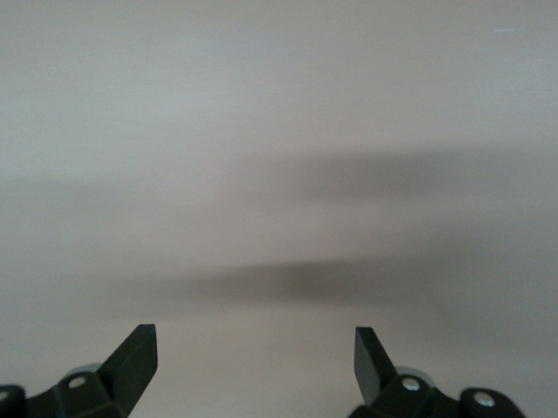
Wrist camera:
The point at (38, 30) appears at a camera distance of 223 mm.
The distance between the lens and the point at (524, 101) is 219 mm.
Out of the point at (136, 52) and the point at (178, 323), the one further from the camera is the point at (178, 323).
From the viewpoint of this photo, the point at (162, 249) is 253 mm away.
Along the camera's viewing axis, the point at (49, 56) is 226 mm out.
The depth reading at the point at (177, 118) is 232 mm.
